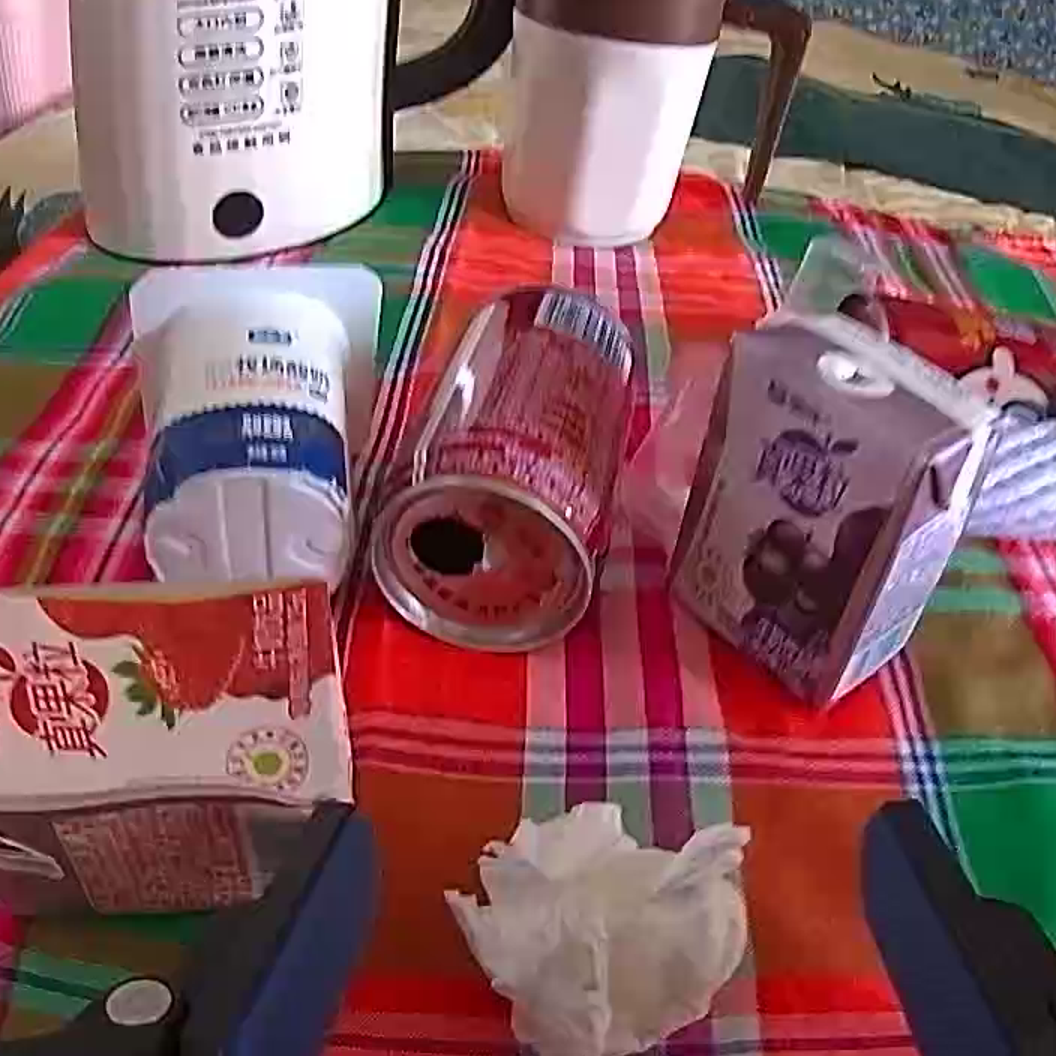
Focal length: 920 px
### Please identify which of the red can at pixel (x=489, y=524) and the strawberry milk carton at pixel (x=140, y=755) is nearest the camera.
the strawberry milk carton

### How far away does the white tissue wad at pixel (x=606, y=944) sit from the point where this was shot?
12.9 cm

### Looking at the red can at pixel (x=489, y=524), how wide is it?
4.3 cm

